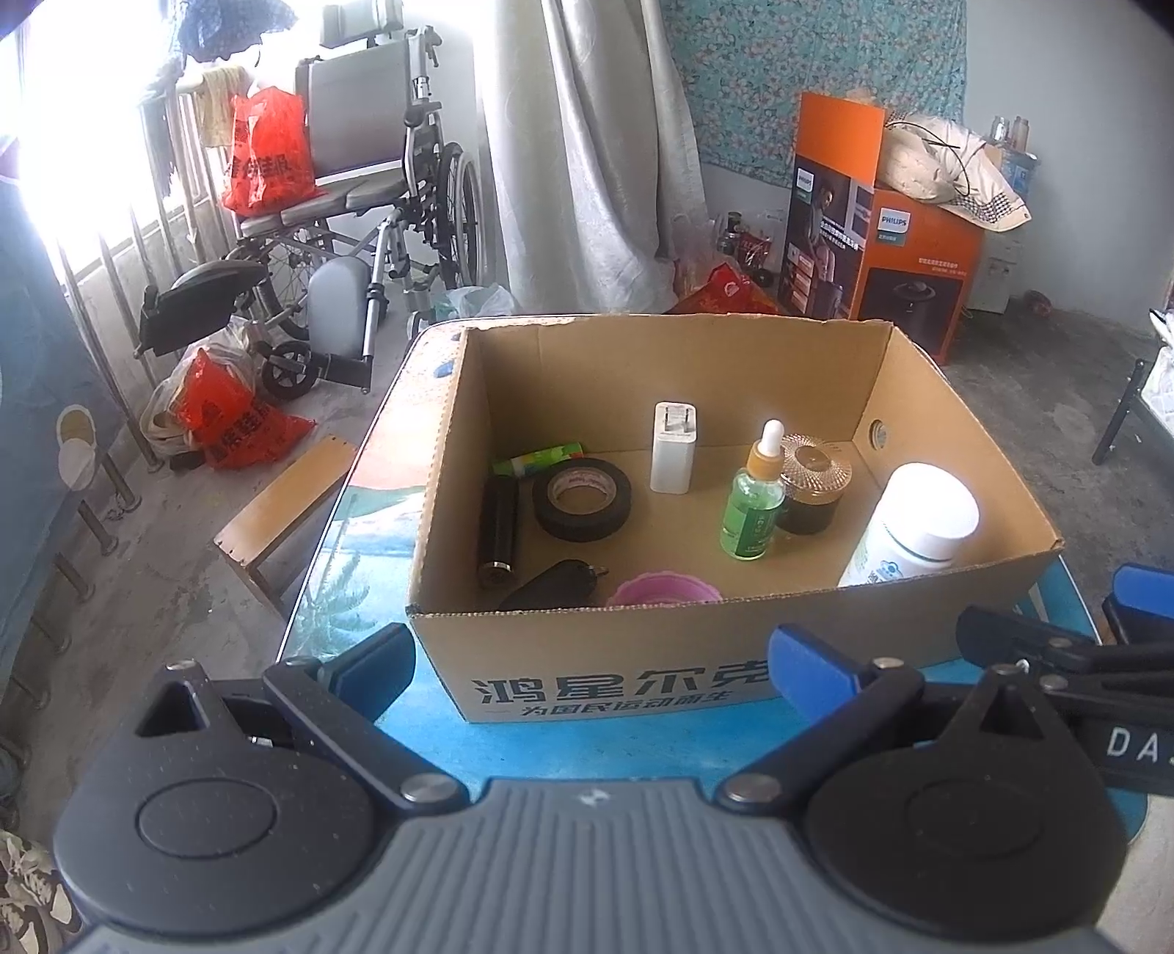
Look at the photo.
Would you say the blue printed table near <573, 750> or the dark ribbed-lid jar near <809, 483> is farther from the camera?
The dark ribbed-lid jar
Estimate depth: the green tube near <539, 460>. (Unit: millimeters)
396 millimeters
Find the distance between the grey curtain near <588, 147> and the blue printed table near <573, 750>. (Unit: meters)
1.191 meters
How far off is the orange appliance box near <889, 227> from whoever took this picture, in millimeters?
1094 millimeters
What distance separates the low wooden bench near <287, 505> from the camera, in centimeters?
78.1 centimeters
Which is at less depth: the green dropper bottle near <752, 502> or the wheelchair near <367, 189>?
The green dropper bottle
